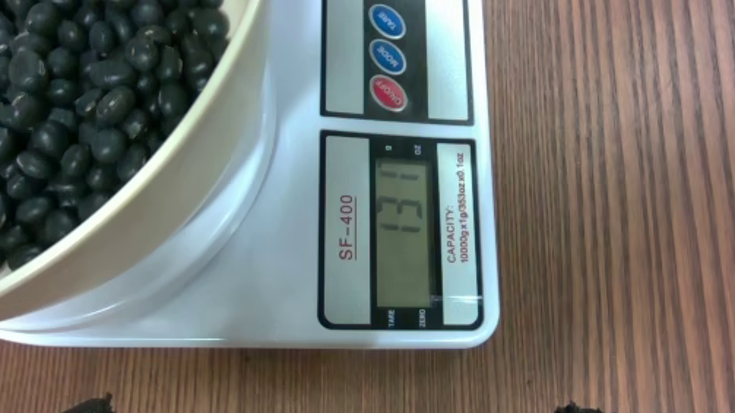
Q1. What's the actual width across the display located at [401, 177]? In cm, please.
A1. 1.8 centimeters

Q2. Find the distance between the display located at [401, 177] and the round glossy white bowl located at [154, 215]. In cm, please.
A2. 9.8 centimeters

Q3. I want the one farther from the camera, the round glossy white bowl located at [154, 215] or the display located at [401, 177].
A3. the display

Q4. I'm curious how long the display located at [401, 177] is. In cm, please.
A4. 5.1 centimeters

